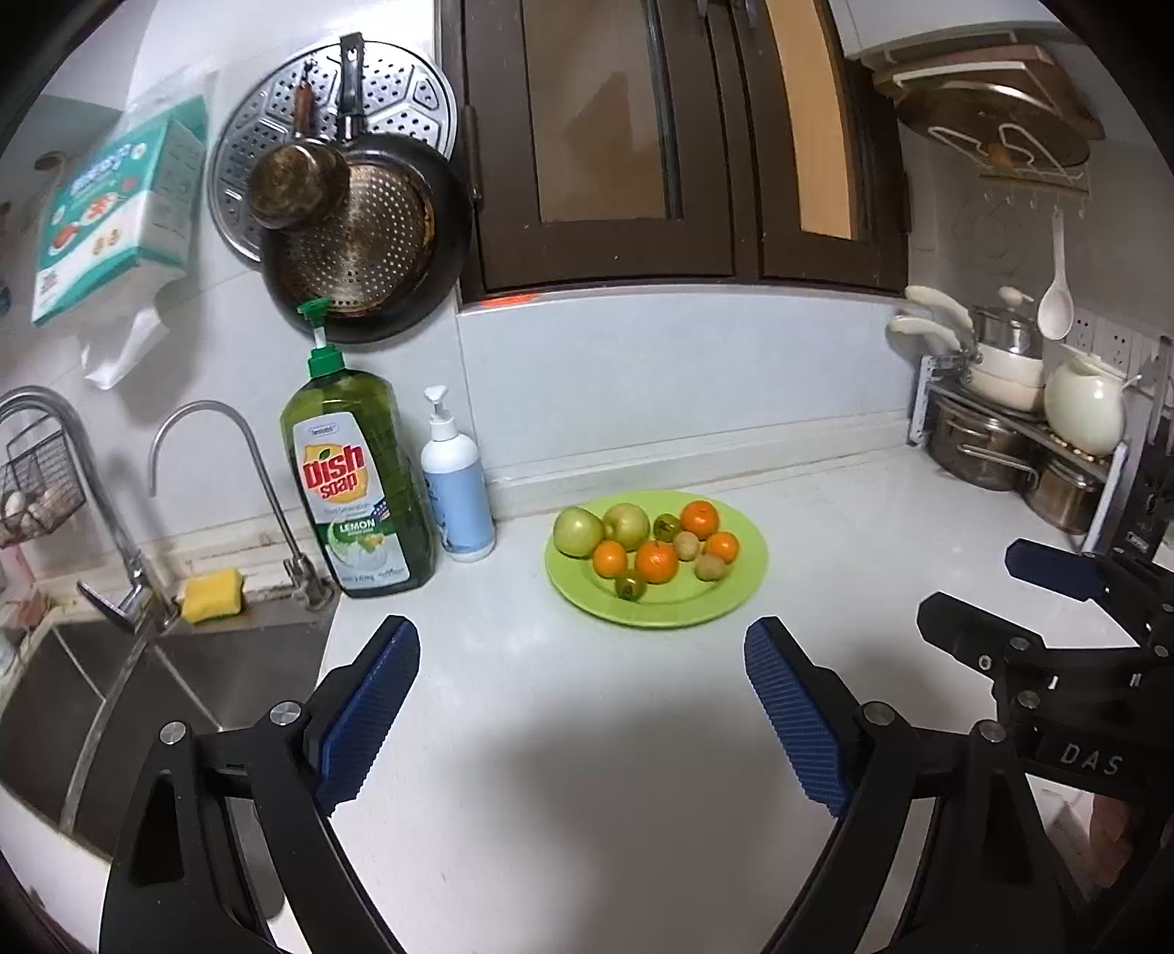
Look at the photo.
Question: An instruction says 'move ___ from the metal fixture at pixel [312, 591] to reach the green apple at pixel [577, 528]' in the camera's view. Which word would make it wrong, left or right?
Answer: Left

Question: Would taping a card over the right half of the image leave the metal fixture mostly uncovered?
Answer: Yes

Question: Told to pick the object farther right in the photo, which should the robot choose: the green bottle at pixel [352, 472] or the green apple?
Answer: The green apple

